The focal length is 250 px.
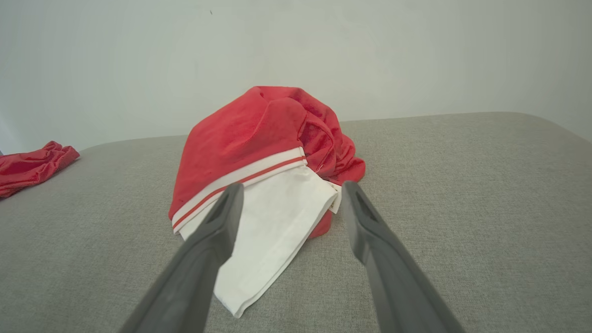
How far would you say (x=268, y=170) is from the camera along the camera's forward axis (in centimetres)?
22.9

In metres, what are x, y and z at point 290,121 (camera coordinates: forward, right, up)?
(0.234, -0.005, 0.042)

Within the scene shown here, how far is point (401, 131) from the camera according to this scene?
404 mm

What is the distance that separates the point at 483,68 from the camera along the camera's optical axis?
0.551 metres

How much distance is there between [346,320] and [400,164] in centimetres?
20.3

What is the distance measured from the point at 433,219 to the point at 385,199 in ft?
0.165

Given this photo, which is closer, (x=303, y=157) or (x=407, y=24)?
(x=303, y=157)

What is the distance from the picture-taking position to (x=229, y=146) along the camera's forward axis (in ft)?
0.765

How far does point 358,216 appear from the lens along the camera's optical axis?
8.7 cm

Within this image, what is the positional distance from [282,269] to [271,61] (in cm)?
55.7

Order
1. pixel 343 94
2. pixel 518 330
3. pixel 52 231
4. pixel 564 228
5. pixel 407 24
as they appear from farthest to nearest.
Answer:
pixel 343 94 > pixel 407 24 > pixel 52 231 > pixel 564 228 > pixel 518 330

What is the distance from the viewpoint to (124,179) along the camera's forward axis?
1.260ft

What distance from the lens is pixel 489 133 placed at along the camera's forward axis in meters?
0.359

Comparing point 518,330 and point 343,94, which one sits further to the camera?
point 343,94

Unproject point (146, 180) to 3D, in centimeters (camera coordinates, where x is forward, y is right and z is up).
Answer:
(36.8, -22.2, -2.1)

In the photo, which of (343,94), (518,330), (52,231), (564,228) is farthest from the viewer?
(343,94)

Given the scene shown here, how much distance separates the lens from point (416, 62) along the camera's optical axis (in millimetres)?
574

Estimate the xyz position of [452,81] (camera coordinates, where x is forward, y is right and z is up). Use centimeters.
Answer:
(57.8, 37.2, 20.2)

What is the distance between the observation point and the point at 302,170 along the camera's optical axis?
231mm

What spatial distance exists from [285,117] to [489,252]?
207 mm

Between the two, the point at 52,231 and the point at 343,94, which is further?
the point at 343,94

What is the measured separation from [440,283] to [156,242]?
0.890 ft

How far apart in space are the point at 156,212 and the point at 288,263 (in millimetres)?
189
